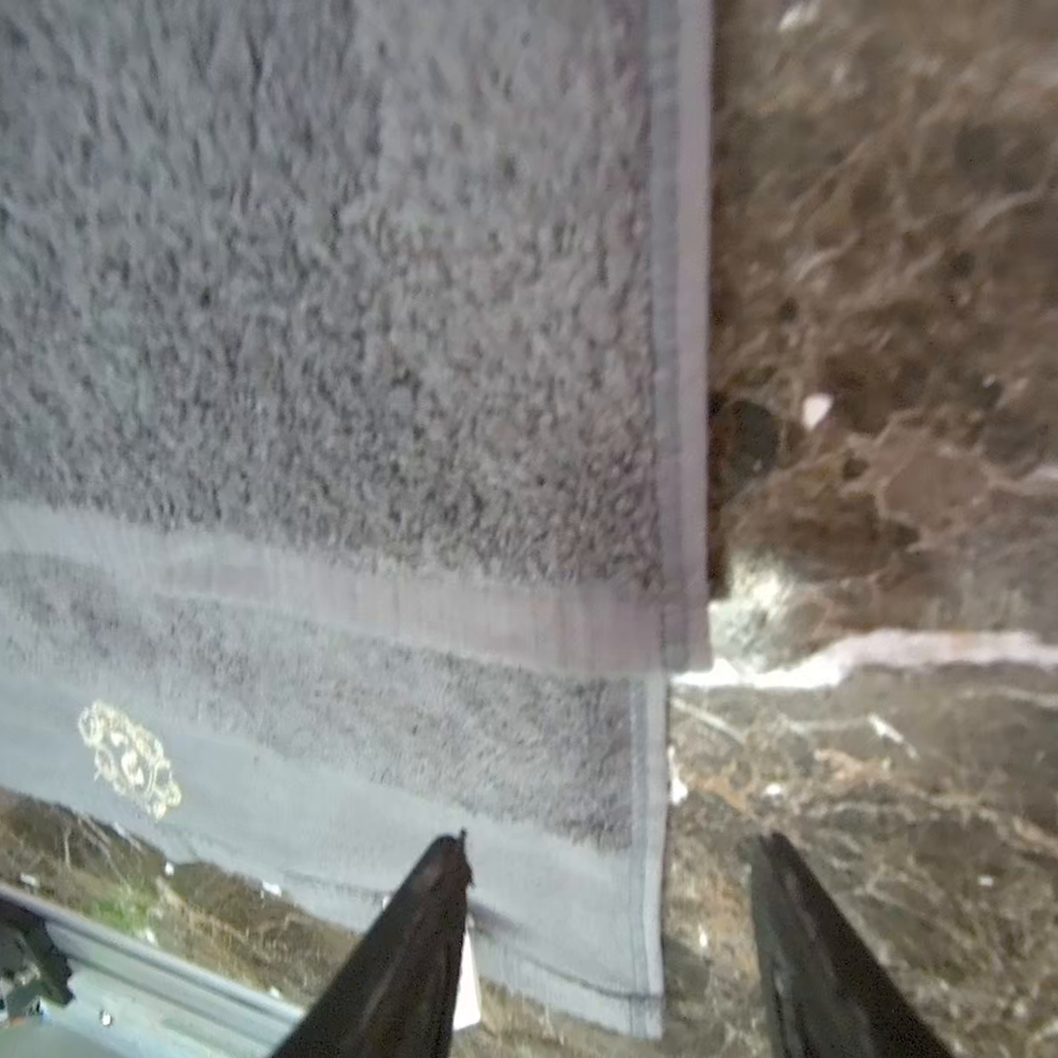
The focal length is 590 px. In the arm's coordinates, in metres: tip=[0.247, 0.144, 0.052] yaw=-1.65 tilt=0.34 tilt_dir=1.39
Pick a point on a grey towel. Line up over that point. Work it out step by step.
Grey towel: at (236, 295)
Spot straight below the gripper: (662, 691)
Gap right in the picture ≈ -0.076 m
Gap up in the picture ≈ 0.077 m
Picture right, in the arm's axes = (cos(yaw), sin(yaw)) = (cos(-1.65), sin(-1.65)) = (-0.079, -0.997)
Picture up, in the arm's axes = (-sin(yaw), cos(yaw)) = (0.997, -0.079)
Move = gap right × picture right + gap up × picture up = -0.076 × (-0.079, -0.997) + 0.077 × (0.997, -0.079) = (0.083, 0.070) m
New position = tip + move = (0.247, 0.144) + (0.083, 0.070) = (0.330, 0.214) m
Length of the move = √(0.083² + 0.070²) = 0.109 m
Lined up before moving (within 0.02 m)? 0.109 ≥ 0.02, so no
